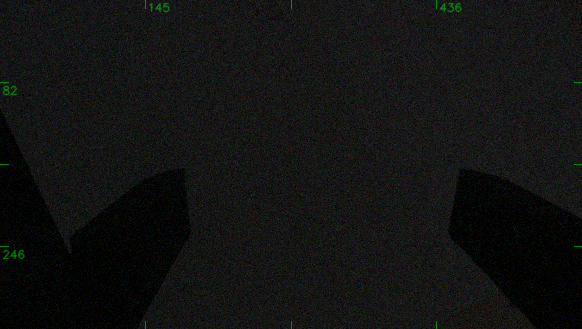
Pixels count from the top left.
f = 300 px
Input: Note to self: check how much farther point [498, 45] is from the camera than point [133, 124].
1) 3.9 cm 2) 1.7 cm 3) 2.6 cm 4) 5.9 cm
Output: 1
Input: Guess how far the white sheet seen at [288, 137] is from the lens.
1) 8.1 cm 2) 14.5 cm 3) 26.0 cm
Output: 3
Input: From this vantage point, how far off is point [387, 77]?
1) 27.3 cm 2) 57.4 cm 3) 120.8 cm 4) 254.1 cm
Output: 1
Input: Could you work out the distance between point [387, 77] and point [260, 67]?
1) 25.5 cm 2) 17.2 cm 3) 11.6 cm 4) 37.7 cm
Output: 3
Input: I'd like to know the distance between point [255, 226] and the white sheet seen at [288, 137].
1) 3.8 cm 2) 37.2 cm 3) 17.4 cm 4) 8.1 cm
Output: 4
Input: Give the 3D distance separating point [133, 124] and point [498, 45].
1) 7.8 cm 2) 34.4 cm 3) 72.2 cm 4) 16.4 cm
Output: 2
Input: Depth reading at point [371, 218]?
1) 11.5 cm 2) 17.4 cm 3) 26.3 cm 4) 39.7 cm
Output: 3
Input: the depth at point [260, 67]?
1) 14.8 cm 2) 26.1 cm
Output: 2
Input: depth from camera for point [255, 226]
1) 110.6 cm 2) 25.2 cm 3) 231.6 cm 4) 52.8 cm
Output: 2
